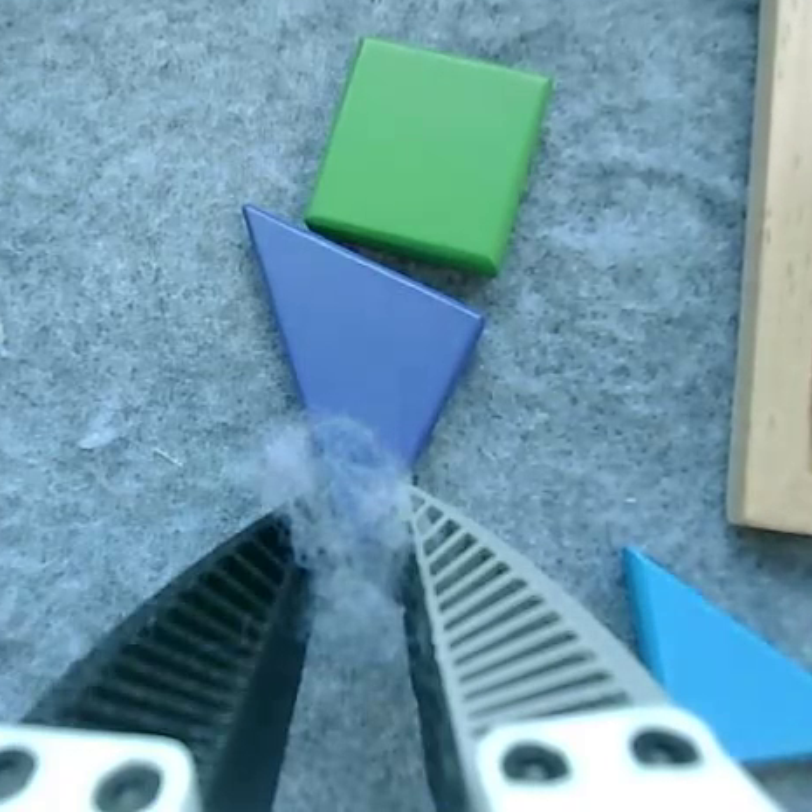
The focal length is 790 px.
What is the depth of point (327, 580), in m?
0.116
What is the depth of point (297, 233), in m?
0.134
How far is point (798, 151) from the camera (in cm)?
12.8
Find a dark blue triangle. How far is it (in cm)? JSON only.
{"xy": [364, 332], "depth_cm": 13.1}
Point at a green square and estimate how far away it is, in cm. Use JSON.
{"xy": [428, 149], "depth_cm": 13.3}
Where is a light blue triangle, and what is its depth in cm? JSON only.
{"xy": [734, 674], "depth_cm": 11.7}
